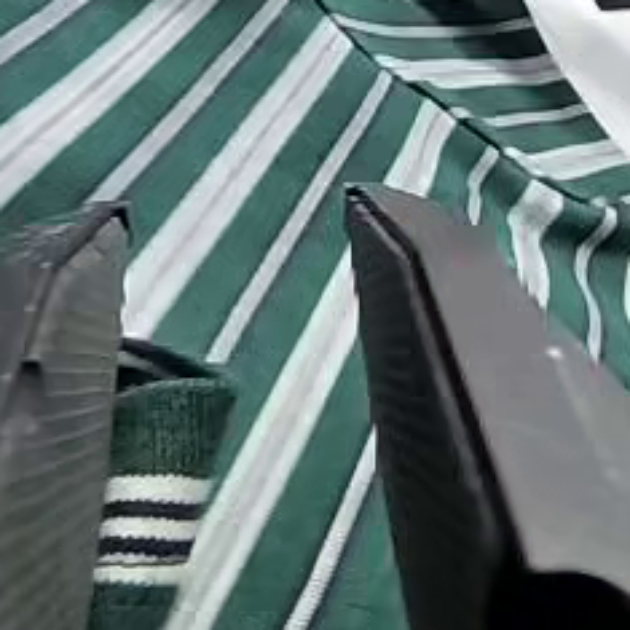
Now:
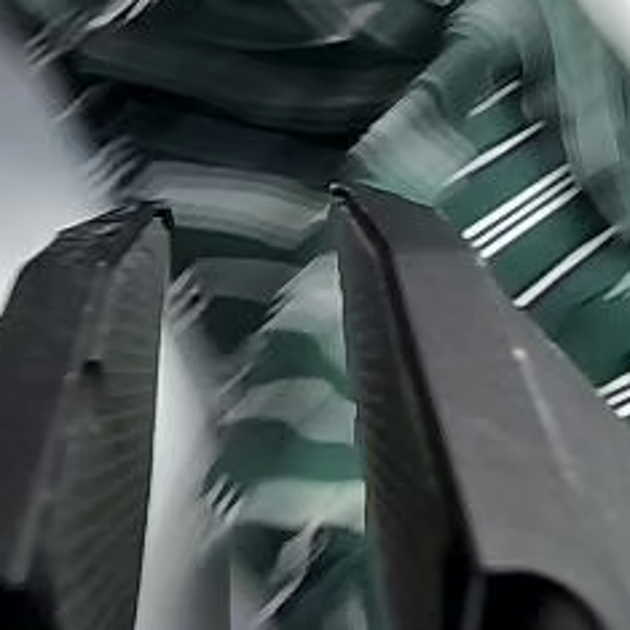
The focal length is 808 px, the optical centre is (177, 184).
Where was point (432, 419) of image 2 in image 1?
on the gripper
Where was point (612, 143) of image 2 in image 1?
hidden
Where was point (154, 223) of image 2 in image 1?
on the gripper
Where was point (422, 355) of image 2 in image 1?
on the gripper
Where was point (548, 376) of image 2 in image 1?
on the gripper
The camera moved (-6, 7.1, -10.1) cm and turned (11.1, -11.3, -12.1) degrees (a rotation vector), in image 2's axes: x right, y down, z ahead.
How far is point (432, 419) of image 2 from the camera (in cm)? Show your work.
In image 1: it moves with the camera, so can't triangulate
Depth ≈ 5.8 cm
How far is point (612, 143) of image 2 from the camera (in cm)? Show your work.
In image 1: hidden, so can't triangulate
Depth ≈ 25.7 cm
